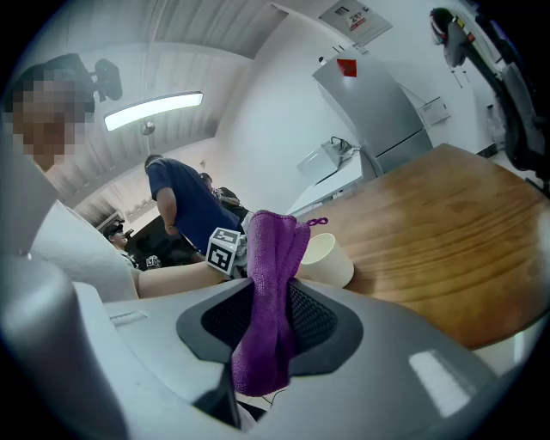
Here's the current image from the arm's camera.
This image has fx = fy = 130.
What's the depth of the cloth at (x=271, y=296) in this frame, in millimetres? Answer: 91 mm
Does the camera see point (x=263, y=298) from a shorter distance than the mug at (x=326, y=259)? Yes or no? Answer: Yes
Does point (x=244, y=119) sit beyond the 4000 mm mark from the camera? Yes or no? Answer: No
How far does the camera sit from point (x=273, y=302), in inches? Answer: 3.6 in
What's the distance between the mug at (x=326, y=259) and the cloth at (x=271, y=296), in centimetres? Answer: 15.1 cm
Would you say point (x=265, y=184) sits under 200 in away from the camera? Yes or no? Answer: Yes
